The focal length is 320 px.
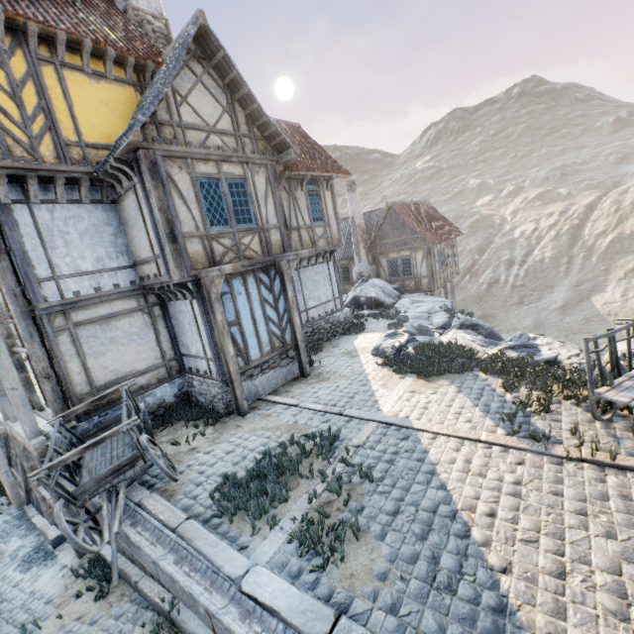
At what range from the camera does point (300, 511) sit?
5176 millimetres

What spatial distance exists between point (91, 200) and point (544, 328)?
38.1 m

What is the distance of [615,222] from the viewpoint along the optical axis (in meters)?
39.2

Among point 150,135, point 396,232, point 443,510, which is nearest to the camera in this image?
point 443,510

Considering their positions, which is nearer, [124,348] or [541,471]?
[541,471]

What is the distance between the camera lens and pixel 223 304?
891cm

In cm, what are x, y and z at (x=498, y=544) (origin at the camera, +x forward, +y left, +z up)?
(406, -233, -291)

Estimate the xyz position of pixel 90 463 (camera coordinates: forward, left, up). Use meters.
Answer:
(6.78, 4.84, -3.12)

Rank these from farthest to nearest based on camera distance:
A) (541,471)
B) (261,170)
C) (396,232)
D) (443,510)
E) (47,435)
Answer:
(396,232) > (261,170) > (47,435) > (541,471) > (443,510)

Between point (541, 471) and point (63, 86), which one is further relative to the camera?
point (63, 86)

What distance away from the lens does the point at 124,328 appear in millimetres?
8922

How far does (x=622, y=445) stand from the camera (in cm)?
523

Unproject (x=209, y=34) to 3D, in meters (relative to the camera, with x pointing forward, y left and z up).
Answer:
(7.84, 2.66, 6.99)

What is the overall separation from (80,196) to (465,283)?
44087mm

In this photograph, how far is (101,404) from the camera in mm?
8422

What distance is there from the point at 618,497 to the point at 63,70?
1348cm

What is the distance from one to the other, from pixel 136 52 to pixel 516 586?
13.3m

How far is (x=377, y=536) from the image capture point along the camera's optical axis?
449 centimetres

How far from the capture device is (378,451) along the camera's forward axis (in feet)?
20.6

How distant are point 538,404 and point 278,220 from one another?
8.41 meters

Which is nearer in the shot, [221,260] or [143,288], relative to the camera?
[221,260]

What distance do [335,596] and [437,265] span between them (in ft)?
64.3

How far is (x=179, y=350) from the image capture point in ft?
33.3
